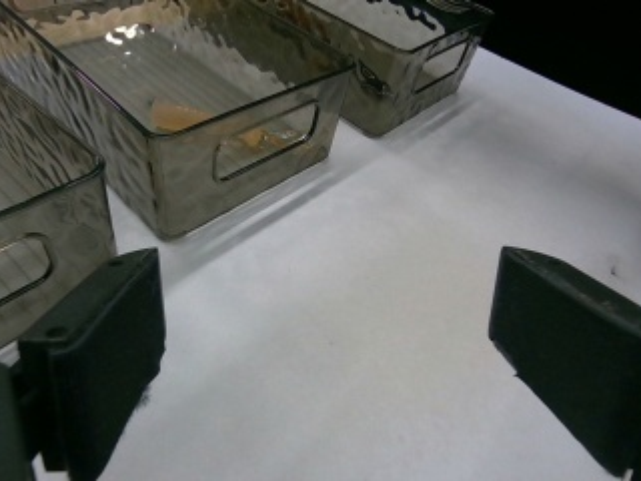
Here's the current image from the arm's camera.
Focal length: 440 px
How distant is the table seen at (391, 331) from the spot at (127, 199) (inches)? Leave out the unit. 6.9
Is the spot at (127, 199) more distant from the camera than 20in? Nope
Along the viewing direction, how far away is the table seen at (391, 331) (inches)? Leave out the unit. 9.6
